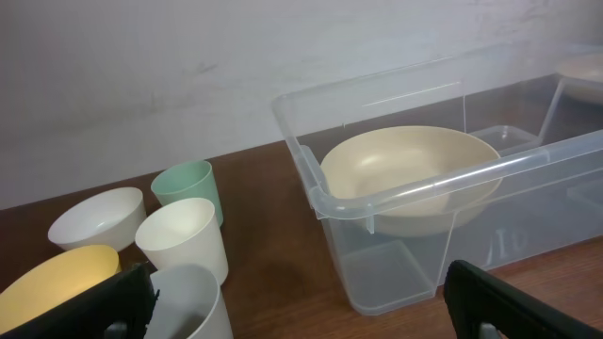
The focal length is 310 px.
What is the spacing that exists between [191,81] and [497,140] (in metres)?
0.519

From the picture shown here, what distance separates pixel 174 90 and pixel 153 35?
0.307 feet

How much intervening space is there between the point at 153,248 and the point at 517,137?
520mm

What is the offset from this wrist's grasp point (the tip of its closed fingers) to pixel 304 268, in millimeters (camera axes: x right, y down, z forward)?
(3, 71, 230)

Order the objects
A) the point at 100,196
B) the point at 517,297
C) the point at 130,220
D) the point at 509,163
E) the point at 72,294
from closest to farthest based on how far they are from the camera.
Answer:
1. the point at 517,297
2. the point at 509,163
3. the point at 72,294
4. the point at 130,220
5. the point at 100,196

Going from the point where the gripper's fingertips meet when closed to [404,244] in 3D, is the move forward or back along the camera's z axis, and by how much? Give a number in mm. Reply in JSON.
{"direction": "forward", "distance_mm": 130}

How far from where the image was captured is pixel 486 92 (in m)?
0.467

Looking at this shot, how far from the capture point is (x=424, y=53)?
0.613 m

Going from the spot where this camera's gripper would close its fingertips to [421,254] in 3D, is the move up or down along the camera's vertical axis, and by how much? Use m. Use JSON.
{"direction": "down", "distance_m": 0.032}

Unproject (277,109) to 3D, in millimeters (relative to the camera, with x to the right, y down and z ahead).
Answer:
(-33, -77, 390)

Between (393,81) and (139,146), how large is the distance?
46.2 cm

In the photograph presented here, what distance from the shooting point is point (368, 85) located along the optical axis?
1.384 feet

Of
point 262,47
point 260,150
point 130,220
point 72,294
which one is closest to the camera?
point 72,294

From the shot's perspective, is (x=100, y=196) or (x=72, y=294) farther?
(x=100, y=196)

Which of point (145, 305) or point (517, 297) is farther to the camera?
point (145, 305)

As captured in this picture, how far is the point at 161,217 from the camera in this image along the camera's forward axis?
0.311m

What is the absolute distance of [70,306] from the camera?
2.60 inches

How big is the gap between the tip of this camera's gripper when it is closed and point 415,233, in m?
0.149

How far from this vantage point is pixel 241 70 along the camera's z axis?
1.816ft

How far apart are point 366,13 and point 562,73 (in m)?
0.319

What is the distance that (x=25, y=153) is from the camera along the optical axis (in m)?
0.531

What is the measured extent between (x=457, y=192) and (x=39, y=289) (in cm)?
41.4

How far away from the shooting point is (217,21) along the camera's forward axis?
51.1cm

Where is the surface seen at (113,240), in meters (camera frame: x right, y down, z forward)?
(-0.242, 0.090, 0.387)

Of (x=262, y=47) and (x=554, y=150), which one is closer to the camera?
(x=554, y=150)

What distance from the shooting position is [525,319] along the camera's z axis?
0.209 ft

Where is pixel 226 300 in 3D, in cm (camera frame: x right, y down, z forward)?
(-7.7, 13.2, 30.7)
